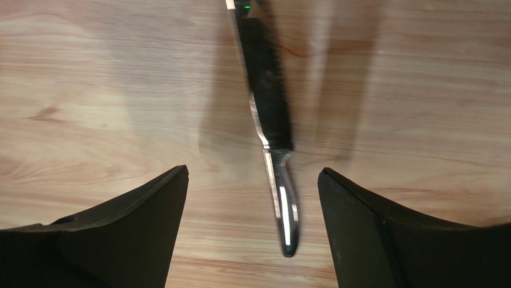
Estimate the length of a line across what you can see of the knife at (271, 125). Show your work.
Physical size ≈ 2.0 cm
Endpoints: (256, 129), (290, 121)
Size in pixels = sqrt((290 - 256)^2 + (129 - 121)^2) = 35 px
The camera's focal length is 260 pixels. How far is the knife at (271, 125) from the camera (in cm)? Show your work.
Depth = focal length * physical size / size in pixels = 260 * 2.0 / 35 = 14.9 cm
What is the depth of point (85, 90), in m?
0.151
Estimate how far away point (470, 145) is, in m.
0.146
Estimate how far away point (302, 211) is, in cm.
18.6
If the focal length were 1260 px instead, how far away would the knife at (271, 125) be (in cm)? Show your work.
Depth = focal length * physical size / size in pixels = 1260 * 2.0 / 35 = 72.0 cm
